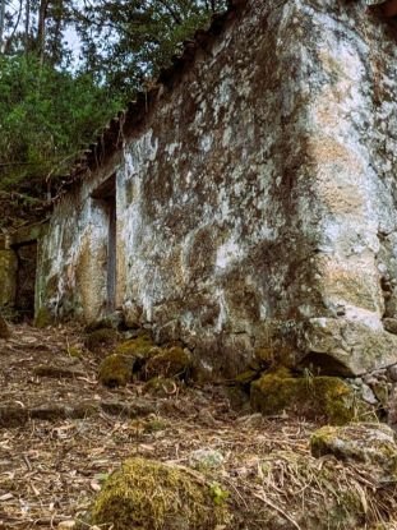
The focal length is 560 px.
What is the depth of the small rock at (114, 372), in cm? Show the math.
Edge pixels: (97, 370), (134, 370)
Physical span ≈ 29.6 cm
Span in the image = 134 − 97 = 37 px
Depth = focal length × physical span ÷ span in the image = 560 × 29.6 ÷ 37 = 448.0 cm
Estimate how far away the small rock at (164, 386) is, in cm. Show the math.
Edge pixels: (143, 386), (180, 386)
Physical span ≈ 28.5 cm
Span in the image = 180 − 143 = 37 px
Depth = focal length × physical span ÷ span in the image = 560 × 28.5 ÷ 37 = 431.4 cm
